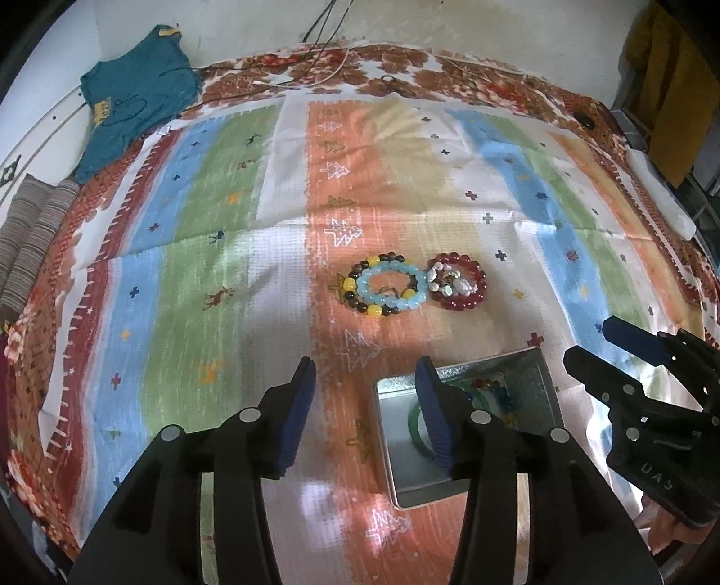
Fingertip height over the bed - 4.1 in
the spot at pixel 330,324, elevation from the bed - 0.0 in
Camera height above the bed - 9.3 in
